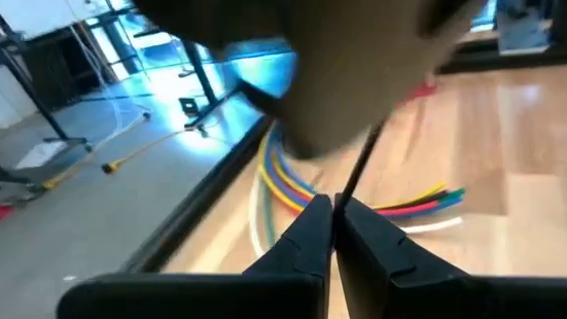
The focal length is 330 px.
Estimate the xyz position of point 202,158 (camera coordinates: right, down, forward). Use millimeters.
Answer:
(-543, -4, 2250)

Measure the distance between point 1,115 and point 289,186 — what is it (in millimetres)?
4336

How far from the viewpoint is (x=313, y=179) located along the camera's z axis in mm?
353

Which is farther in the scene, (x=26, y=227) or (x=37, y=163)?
(x=37, y=163)

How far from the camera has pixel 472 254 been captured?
0.230 meters

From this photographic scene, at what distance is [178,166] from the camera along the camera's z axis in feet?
7.381

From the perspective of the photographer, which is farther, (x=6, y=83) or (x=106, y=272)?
(x=6, y=83)

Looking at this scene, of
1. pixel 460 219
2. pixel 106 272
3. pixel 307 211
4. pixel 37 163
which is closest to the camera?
pixel 307 211

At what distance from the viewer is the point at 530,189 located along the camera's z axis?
26.0 cm

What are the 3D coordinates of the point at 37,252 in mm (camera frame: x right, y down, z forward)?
(-1345, 509, 1851)

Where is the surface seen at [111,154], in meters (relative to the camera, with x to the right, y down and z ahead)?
(-1.378, -0.038, 2.701)

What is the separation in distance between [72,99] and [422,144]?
179.50 inches

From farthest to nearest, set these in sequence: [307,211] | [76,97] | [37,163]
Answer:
[76,97], [37,163], [307,211]

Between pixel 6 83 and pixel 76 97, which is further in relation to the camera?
pixel 76 97

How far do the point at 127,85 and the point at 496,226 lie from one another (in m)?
4.538

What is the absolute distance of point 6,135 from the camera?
11.341 feet

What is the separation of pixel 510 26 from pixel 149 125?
299.0 cm

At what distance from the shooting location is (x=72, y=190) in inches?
93.35

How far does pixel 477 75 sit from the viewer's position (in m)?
0.436

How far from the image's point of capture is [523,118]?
0.336 metres

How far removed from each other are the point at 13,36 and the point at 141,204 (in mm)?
1581

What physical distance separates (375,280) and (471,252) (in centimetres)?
21.1

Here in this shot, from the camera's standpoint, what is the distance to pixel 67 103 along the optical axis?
12.996 ft
